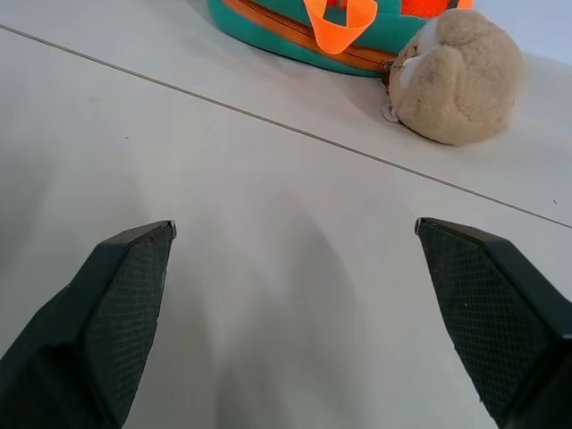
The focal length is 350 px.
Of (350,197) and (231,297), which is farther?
(350,197)

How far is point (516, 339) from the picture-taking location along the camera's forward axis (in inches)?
2.47

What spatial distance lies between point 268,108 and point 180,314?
145 millimetres

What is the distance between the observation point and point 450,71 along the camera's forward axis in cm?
20.6

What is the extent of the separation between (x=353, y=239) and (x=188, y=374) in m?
0.085

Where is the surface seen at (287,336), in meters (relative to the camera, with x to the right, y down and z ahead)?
(0.002, 0.040, 0.114)

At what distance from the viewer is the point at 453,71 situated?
0.674 feet

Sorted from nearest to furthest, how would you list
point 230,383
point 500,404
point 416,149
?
point 500,404 → point 230,383 → point 416,149

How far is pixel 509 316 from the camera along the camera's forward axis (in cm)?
6.4

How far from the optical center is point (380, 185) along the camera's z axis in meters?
0.184

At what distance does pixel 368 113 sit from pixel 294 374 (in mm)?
187

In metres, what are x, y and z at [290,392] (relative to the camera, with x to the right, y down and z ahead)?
(0.003, 0.052, 0.102)

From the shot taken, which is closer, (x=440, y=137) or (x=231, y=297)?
(x=231, y=297)

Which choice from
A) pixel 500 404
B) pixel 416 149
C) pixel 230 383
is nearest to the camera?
pixel 500 404

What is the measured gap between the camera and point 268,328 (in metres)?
0.115

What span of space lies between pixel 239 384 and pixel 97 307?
5.6cm

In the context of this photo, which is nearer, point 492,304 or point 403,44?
point 492,304

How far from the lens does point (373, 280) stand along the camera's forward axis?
5.31 inches

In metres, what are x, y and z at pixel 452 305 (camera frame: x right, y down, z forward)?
(0.041, 0.022, 0.082)

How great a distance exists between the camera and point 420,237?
0.108m

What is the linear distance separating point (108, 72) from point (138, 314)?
0.617 feet

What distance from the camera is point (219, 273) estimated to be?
0.126m

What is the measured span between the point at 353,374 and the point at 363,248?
0.054m
